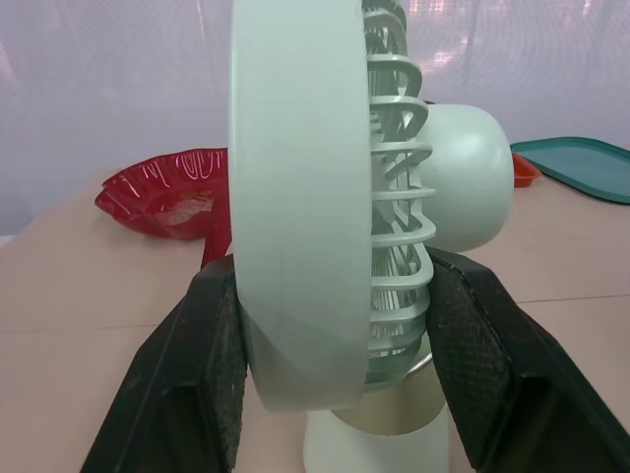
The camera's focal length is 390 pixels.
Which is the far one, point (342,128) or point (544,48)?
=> point (544,48)
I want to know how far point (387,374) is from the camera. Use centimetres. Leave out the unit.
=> 8.7
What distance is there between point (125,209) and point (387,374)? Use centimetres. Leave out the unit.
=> 41.0
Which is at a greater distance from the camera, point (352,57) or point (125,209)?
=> point (125,209)
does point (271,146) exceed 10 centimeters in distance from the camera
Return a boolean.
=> False
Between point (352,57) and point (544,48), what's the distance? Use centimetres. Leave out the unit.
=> 81.5
